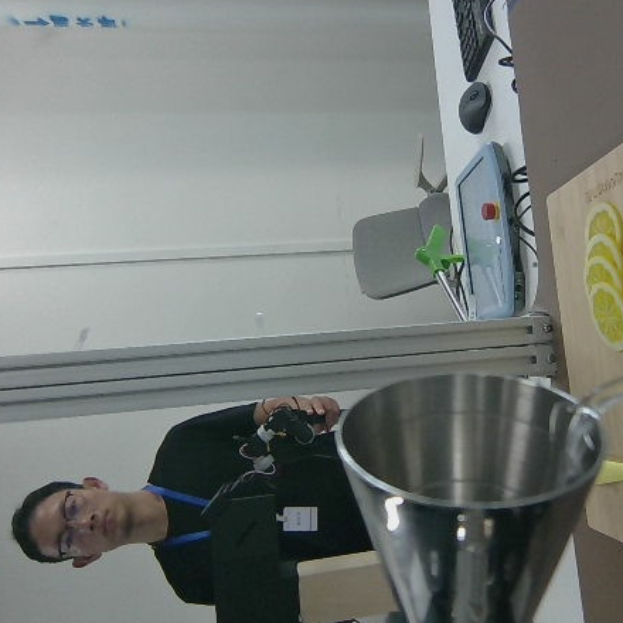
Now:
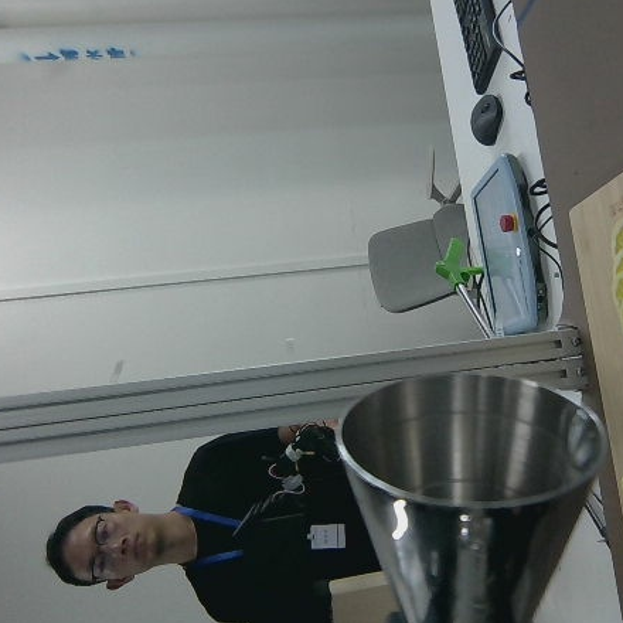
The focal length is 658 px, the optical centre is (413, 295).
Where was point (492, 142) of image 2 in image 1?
[479, 130]
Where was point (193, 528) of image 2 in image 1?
[163, 507]
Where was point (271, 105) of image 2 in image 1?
[261, 85]
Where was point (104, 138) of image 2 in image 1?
[90, 108]
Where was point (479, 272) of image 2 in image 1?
[459, 260]
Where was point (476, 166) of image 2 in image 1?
[462, 154]
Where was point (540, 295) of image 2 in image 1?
[518, 284]
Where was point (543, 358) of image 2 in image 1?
[513, 344]
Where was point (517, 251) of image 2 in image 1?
[497, 239]
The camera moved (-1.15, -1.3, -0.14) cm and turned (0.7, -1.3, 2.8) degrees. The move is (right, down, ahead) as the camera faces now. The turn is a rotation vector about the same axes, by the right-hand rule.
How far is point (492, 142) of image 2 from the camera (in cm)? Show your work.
Match in image 1: (479, 130)
Lens distortion: small
Corrected for the turn = (479, 130) rotated by (-0.7, 1.3, -2.8) degrees = (486, 135)
Shift in y = 135 - 142 = -7 px, too small to triangulate
Depth by eye ≈ 121.0 cm
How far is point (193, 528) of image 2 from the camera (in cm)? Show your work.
Match in image 1: (163, 507)
Lens distortion: small
Corrected for the turn = (163, 507) rotated by (-0.7, 1.3, -2.8) degrees = (190, 526)
Shift in x = 190 - 193 = -3 px, too small to triangulate
Depth by eye ≈ 171.7 cm
